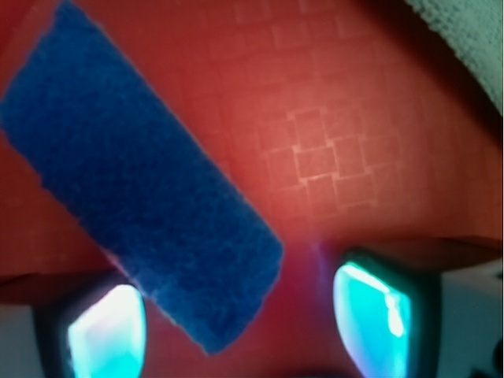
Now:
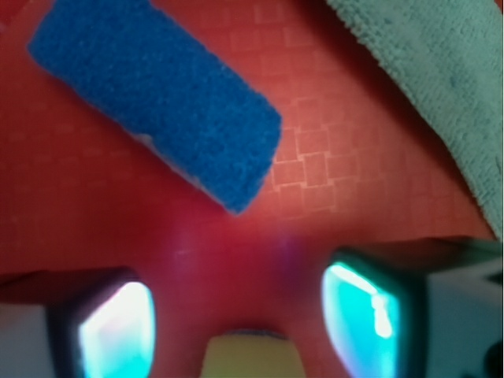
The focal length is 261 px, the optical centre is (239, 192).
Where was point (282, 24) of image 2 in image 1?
[332, 17]
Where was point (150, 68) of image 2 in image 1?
moved
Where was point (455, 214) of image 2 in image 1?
out of view
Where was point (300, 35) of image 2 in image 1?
[354, 28]
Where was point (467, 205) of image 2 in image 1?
out of view
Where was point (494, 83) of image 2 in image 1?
out of view
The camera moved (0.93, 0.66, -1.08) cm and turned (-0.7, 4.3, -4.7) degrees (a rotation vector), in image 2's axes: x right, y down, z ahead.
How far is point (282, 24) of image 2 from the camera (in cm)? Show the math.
In image 1: (332, 17)
Lens distortion: too large to triangulate
Estimated depth ≈ 7.3 cm
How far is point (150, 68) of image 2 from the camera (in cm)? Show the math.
In image 1: it moved, so can't triangulate
Estimated depth ≈ 6.2 cm
